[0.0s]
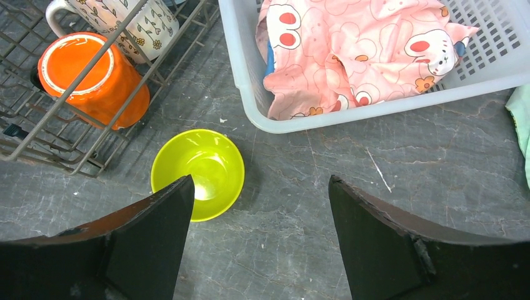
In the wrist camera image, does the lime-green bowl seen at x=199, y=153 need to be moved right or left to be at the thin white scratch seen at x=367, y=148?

Right.

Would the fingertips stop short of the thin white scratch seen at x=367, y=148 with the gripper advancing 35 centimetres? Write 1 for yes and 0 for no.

0

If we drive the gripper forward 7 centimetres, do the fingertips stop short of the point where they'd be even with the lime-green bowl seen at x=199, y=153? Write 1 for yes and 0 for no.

1

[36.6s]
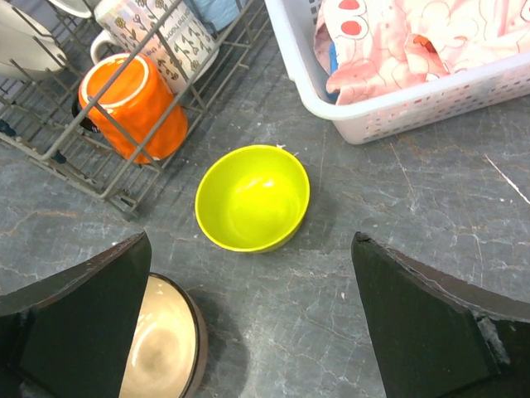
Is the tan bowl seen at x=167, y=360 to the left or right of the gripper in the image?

Left.

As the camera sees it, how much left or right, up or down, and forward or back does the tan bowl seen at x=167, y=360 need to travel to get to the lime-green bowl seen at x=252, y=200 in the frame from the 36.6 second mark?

Right: 8.0 centimetres / up: 15.0 centimetres / forward: 5.3 centimetres.

